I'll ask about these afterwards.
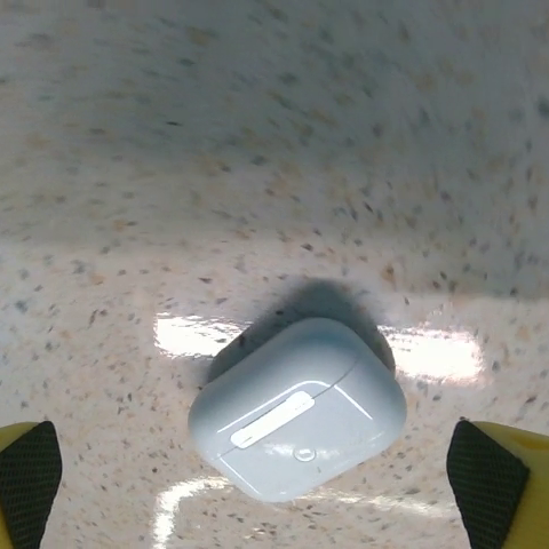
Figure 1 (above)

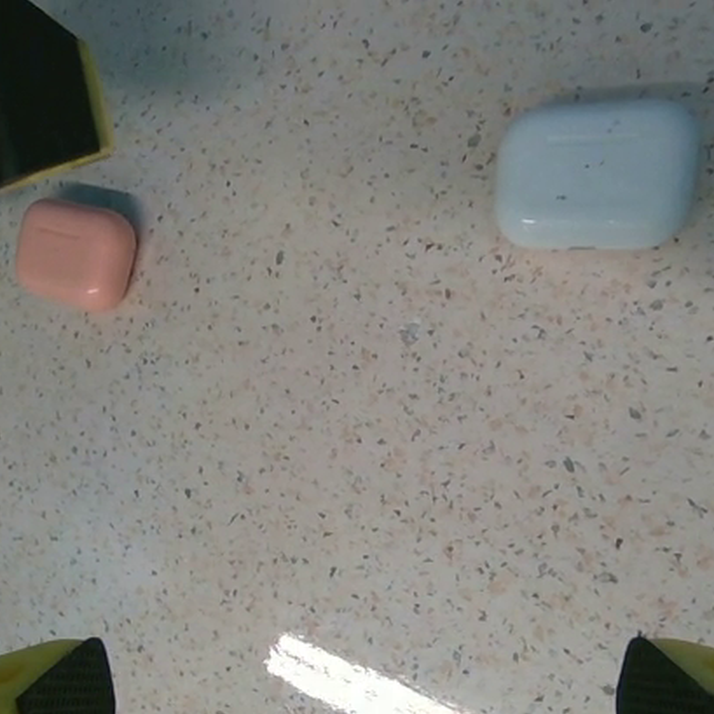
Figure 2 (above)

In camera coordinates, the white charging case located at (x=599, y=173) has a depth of 20.4 centimetres.
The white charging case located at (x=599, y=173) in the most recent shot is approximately 5.9 centimetres in width.
